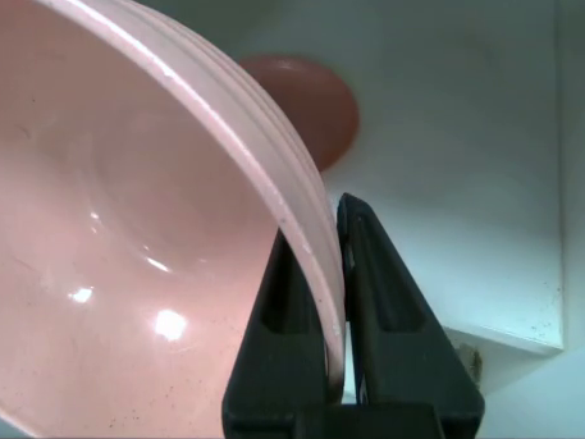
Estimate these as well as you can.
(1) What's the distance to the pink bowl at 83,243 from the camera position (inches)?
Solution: 6.3 in
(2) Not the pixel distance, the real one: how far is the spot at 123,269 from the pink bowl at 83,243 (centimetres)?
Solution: 1.7 cm
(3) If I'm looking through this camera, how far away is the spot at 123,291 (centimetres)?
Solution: 16.2 cm
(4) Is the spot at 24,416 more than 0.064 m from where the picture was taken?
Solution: Yes
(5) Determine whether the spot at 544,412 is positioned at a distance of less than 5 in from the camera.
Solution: No
